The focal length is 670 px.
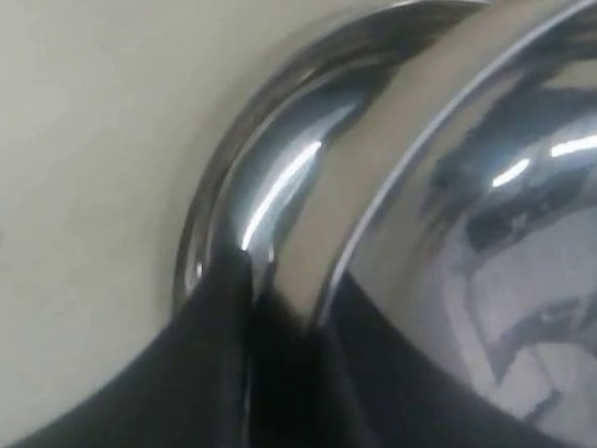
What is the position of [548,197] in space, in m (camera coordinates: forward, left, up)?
(0.152, -0.055, 0.006)

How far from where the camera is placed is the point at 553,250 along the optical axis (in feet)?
0.503

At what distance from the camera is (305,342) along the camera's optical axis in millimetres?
90

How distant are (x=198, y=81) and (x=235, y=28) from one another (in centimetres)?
2.0

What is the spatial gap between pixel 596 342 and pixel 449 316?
1.44 inches

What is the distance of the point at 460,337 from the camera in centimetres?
14.9

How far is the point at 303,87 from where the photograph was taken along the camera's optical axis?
0.688 feet

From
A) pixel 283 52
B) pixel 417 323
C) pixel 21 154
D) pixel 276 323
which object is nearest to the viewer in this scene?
pixel 276 323

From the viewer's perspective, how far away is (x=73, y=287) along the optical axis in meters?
0.196

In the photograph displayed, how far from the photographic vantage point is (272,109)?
0.680ft

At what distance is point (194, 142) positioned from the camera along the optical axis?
0.661 feet

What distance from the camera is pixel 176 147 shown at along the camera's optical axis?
0.200 m

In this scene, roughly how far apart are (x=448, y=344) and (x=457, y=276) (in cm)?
1.4

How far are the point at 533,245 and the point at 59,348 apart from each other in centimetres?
13.3

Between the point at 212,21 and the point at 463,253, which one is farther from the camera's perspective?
the point at 212,21

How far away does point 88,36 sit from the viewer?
18.4cm

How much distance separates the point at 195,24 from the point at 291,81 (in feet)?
0.114

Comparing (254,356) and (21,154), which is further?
(21,154)

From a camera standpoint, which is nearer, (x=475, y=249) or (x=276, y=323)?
(x=276, y=323)

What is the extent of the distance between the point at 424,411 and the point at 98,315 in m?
0.146

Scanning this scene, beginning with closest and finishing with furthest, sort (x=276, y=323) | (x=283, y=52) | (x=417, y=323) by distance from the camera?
(x=276, y=323) < (x=417, y=323) < (x=283, y=52)

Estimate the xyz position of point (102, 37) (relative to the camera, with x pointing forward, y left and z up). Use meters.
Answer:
(0.186, 0.055, 0.052)

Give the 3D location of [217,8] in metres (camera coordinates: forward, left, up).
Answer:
(0.197, 0.024, 0.064)
